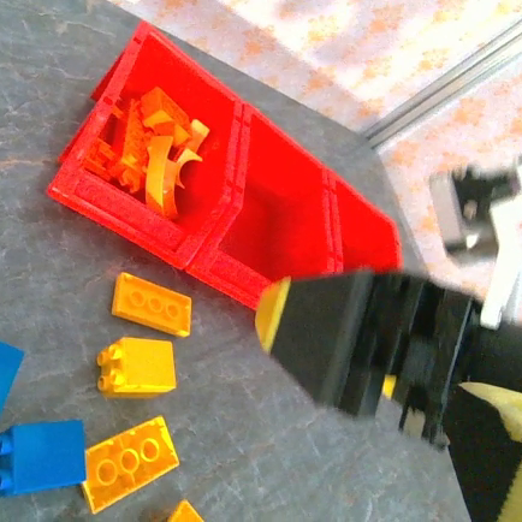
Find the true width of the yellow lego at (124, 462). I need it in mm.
33mm.

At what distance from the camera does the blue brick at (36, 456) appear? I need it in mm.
240mm.

